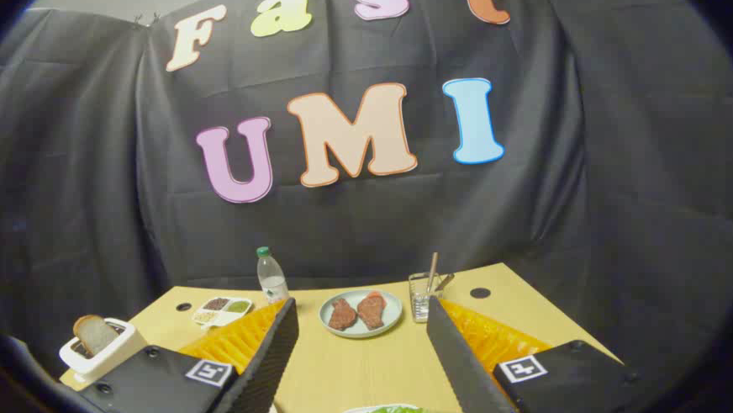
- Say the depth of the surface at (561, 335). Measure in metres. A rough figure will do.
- From where the picture was taken, the surface at (561, 335) is about 0.43 m away.
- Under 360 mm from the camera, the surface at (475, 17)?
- nope
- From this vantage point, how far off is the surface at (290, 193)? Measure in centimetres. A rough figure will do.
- The camera is separated from the surface at (290, 193) by 88 cm.
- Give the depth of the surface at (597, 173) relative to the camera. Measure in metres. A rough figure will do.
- The distance between the lens and the surface at (597, 173) is 0.75 m.
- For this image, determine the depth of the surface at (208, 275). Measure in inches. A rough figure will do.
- The estimated depth of the surface at (208, 275) from the camera is 37 in.
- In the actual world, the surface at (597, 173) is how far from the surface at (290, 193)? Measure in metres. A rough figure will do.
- The straight-line distance between the surface at (597, 173) and the surface at (290, 193) is 1.11 m.
